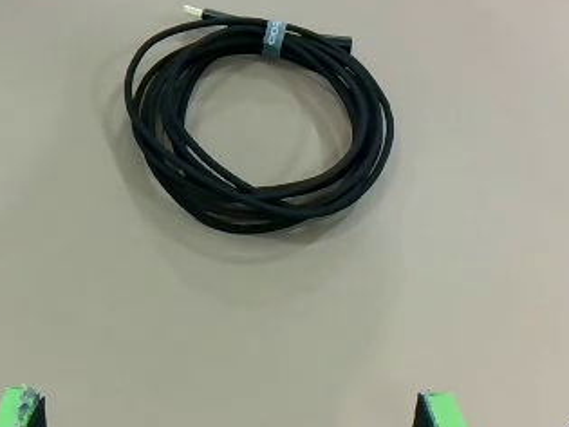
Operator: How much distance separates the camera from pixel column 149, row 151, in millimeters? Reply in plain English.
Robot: The depth at pixel column 149, row 151 is 323 millimeters.
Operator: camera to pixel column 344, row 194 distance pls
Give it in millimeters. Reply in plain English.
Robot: From where the picture was taken, pixel column 344, row 194 is about 333 millimeters away.
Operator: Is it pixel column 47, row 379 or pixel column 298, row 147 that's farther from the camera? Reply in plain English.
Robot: From the camera's viewpoint, the farther of pixel column 47, row 379 and pixel column 298, row 147 is pixel column 298, row 147.
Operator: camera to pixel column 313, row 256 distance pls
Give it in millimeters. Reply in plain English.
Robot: The depth at pixel column 313, row 256 is 333 millimeters.
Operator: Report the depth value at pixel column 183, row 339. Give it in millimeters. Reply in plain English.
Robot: The range from the camera to pixel column 183, row 339 is 300 millimeters.
